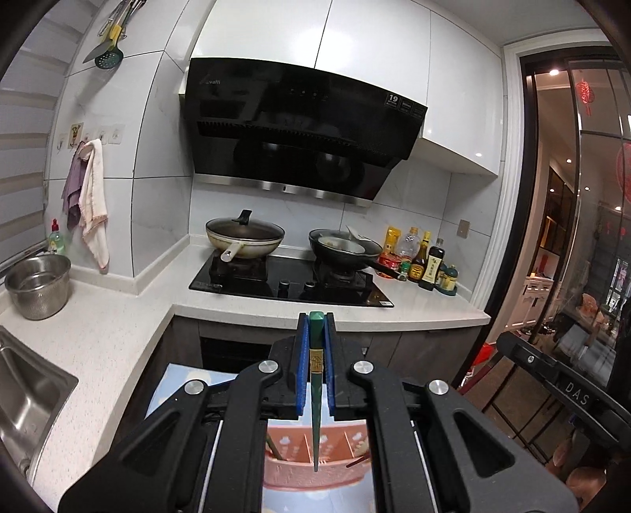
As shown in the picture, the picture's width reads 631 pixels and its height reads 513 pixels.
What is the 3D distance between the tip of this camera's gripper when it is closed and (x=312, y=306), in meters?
0.69

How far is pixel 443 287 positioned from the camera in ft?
3.75

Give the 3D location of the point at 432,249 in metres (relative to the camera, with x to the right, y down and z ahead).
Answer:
(0.578, -0.034, 1.109)

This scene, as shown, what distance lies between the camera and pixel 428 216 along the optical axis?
135.0cm

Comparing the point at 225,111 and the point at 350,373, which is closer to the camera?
the point at 350,373

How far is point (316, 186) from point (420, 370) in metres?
0.98

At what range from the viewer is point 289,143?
91.6 centimetres

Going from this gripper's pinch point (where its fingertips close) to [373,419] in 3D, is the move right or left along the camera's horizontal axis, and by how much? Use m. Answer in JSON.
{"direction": "right", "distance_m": 0.017}

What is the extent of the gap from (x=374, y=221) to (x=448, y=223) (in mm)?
485

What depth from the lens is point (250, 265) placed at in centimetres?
94.9

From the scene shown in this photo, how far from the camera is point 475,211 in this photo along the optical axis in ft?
3.57

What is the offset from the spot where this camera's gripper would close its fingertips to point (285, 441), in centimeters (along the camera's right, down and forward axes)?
(-4.5, 24.3, 15.2)

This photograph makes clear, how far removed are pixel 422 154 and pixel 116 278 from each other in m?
1.40

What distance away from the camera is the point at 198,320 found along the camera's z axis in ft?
2.19

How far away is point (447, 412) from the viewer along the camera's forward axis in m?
0.05

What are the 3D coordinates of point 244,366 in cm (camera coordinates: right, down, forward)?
(-24.8, 38.3, 75.6)

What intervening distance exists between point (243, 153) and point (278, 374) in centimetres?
103.9

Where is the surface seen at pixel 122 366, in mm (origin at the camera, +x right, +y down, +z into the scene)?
(-405, 232, 345)

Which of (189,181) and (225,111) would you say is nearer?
(225,111)

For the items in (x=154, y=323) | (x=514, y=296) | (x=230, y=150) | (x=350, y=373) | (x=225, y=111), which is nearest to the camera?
(x=350, y=373)

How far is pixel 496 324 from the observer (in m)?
1.86

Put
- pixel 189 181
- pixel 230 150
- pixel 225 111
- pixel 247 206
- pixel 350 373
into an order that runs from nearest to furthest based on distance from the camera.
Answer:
pixel 350 373 < pixel 225 111 < pixel 230 150 < pixel 189 181 < pixel 247 206

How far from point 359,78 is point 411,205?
0.81 meters

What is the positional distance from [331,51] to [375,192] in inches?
27.25

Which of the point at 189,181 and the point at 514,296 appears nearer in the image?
the point at 189,181

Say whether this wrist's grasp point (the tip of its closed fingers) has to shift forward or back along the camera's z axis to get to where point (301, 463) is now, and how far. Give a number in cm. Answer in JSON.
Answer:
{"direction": "forward", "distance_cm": 9.2}

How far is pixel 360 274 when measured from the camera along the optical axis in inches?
43.17
